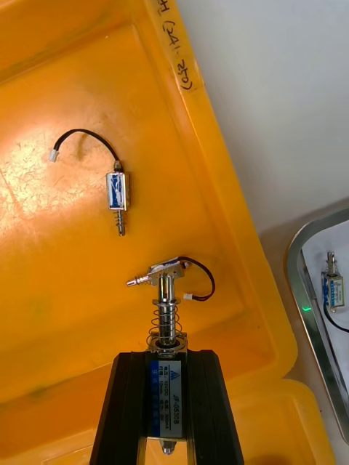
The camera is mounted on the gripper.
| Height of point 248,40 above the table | 0.0 cm. |
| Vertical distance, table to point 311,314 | 2.9 cm. |
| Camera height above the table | 24.8 cm. |
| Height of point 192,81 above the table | 6.9 cm. |
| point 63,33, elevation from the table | 2.4 cm. |
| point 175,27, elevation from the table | 6.9 cm. |
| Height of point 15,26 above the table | 4.9 cm. |
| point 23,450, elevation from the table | 6.3 cm. |
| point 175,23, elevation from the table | 6.9 cm. |
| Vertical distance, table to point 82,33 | 1.5 cm. |
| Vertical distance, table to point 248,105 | 0.0 cm. |
